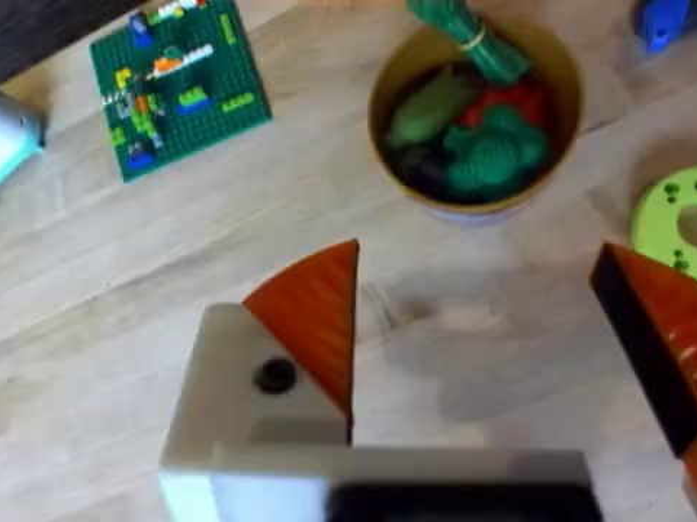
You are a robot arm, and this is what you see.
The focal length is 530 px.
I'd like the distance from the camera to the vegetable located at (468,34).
~0.364 m.
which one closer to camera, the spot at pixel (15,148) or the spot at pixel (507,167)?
The spot at pixel (507,167).
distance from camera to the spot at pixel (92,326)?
~0.512 m.
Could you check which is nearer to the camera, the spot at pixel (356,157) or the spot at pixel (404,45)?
The spot at pixel (404,45).
